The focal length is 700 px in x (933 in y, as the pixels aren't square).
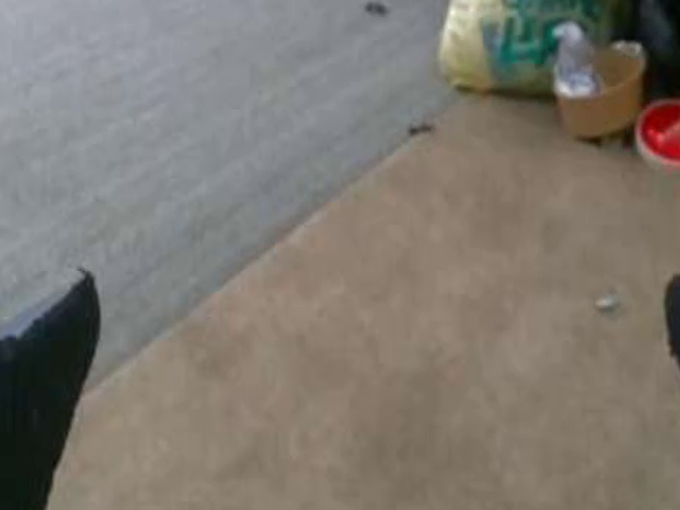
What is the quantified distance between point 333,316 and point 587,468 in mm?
309

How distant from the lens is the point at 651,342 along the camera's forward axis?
786mm

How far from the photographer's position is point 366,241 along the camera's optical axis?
93.6cm

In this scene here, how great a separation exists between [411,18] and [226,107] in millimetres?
530

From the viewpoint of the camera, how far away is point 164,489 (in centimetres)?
64.1

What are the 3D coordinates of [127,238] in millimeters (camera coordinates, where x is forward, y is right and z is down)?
(951, -289, -16)

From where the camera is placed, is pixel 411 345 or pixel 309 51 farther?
pixel 309 51

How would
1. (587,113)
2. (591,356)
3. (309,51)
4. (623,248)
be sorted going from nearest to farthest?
(591,356), (623,248), (587,113), (309,51)

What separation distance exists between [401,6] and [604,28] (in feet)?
1.881

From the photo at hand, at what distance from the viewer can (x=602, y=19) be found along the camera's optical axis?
1.183 m

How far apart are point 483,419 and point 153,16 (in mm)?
1184

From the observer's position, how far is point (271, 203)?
39.93 inches

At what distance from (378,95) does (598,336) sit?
61.3 cm

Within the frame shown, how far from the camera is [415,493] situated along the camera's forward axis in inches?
25.05

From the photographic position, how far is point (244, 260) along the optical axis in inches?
36.14

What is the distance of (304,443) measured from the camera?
2.236 ft

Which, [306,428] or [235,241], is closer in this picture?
[306,428]

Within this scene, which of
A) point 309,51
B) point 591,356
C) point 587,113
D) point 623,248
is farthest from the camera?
point 309,51

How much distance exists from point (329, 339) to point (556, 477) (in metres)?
0.273

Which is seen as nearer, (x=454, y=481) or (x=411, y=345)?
(x=454, y=481)

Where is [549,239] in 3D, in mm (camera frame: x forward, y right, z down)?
(939, 279, -14)

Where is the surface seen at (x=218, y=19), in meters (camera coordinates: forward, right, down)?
(1.587, -0.272, -0.393)

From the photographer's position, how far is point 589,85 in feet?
3.670
